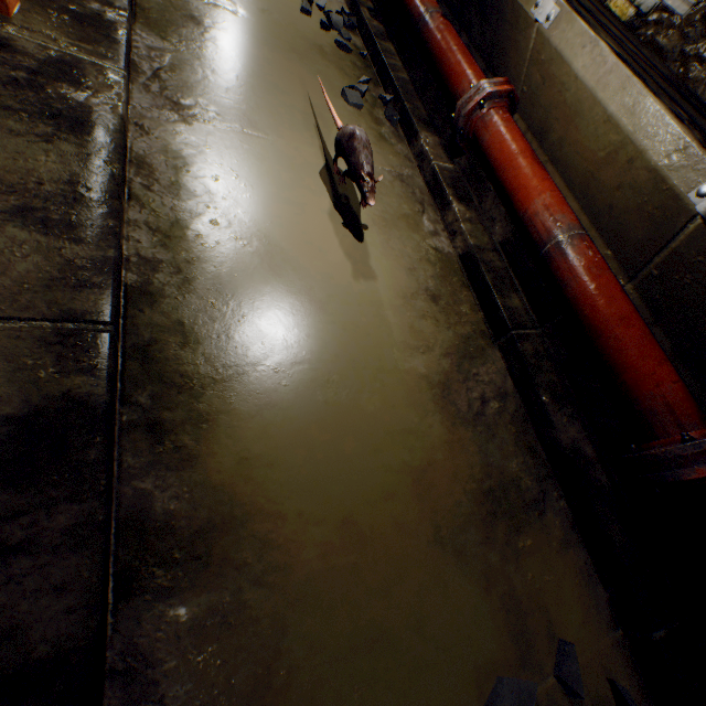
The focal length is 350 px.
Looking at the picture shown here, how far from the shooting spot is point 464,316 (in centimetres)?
186

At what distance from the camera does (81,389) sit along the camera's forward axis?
890 millimetres

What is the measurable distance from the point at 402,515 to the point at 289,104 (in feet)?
7.56

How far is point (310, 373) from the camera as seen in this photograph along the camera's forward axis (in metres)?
1.32

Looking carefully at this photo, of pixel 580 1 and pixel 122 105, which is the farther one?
pixel 580 1

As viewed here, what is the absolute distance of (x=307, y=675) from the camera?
0.91 metres

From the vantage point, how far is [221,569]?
94 centimetres

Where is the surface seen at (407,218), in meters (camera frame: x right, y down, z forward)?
(0.32, -0.78, 2.06)

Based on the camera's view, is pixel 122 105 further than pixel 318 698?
Yes

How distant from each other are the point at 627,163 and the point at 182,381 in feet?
6.10

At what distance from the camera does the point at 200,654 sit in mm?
847

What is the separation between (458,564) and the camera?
1212mm

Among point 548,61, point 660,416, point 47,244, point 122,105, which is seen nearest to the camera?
point 47,244

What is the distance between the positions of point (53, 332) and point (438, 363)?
1.37 metres

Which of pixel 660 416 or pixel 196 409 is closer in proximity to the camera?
pixel 196 409

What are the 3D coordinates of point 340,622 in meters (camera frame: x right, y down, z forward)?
(-0.04, 0.76, 0.99)

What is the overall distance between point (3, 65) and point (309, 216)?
3.83 ft

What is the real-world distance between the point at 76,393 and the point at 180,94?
1.65 metres

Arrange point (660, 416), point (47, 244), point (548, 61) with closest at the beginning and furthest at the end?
point (47, 244) → point (660, 416) → point (548, 61)

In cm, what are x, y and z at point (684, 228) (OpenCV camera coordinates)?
(117, -44, 125)

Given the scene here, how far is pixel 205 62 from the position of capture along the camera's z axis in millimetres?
1969

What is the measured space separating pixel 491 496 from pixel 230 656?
3.33ft

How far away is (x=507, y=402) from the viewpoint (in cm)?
169
